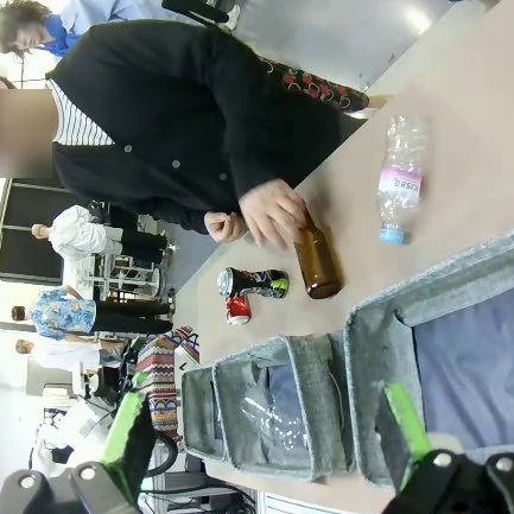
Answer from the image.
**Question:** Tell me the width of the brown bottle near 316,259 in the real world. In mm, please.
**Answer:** Approx. 54 millimetres

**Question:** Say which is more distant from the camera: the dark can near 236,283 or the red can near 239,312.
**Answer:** The red can

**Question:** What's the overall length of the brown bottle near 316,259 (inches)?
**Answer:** Approx. 4.8 inches

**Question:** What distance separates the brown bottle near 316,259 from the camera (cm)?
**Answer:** Approx. 67.6 centimetres

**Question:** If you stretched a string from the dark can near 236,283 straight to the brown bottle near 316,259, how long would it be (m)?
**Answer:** Approx. 0.193 metres

